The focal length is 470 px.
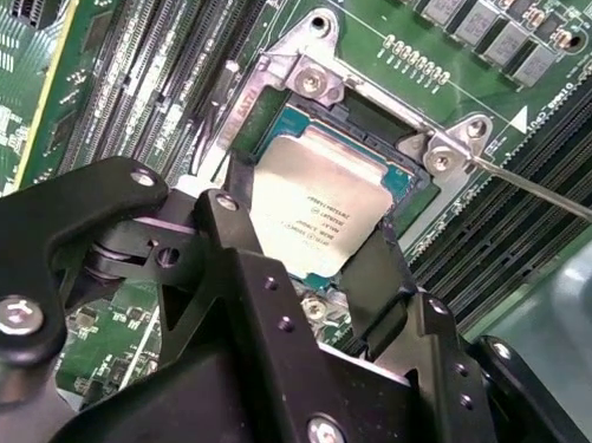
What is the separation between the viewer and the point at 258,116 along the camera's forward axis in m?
0.139

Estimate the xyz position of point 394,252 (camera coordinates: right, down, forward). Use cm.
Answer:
(2.9, 0.9, 14.0)

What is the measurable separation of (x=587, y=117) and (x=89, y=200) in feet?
0.452

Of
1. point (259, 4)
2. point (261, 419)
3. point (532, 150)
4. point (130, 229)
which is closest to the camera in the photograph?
point (261, 419)

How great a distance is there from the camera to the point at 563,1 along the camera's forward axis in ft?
0.412

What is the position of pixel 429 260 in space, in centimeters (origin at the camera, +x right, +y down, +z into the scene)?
(4.7, 1.4, 16.8)

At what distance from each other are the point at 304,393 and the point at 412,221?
105 millimetres

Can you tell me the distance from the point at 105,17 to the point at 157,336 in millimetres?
124

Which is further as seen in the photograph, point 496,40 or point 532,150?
point 532,150

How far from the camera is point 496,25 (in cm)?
12.7

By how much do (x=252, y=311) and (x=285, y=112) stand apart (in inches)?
2.98

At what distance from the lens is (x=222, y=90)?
135 mm

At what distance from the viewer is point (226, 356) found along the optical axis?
0.241 ft

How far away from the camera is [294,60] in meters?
0.131

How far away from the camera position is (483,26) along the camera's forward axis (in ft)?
0.402

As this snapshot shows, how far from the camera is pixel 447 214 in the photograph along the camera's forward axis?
15.9 cm

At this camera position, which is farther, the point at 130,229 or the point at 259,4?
the point at 259,4

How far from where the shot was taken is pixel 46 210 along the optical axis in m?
0.079

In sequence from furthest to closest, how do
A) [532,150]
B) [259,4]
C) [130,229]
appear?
[532,150] > [259,4] > [130,229]

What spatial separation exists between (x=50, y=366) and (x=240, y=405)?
2.7 cm

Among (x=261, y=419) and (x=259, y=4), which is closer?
(x=261, y=419)

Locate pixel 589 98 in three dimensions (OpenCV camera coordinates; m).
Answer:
(0.082, -0.034, 0.135)

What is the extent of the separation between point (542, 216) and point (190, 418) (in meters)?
0.140
